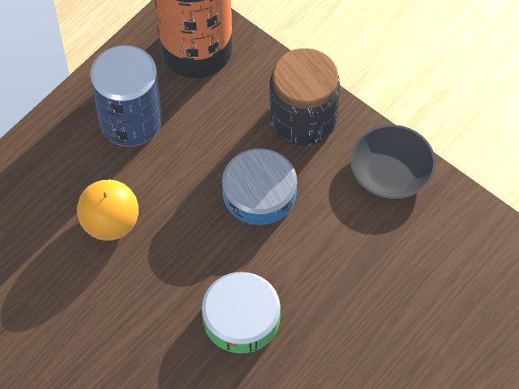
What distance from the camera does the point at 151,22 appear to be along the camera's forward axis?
1.781 metres

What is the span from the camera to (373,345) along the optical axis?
1.579m

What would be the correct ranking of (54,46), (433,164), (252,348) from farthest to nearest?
(54,46)
(433,164)
(252,348)

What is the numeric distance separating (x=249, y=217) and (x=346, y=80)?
110.2 centimetres

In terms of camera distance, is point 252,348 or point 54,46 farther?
point 54,46

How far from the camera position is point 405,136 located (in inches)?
66.51

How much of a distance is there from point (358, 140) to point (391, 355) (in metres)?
0.262

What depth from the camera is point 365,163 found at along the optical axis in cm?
168.1

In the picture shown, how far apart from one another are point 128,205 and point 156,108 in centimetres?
13.1

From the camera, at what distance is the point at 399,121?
8.698ft

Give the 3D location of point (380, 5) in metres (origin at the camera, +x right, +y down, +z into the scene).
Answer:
(0.233, -0.364, 2.774)

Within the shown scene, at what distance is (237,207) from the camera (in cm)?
162.4

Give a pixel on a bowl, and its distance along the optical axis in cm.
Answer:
[392, 161], 168.3 cm

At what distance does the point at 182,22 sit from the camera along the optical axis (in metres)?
1.641

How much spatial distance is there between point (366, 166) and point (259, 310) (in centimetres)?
23.4

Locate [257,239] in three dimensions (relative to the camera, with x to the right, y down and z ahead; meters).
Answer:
(-0.002, 0.051, 1.640)

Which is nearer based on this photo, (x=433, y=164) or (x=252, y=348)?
(x=252, y=348)

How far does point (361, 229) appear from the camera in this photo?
164.6cm
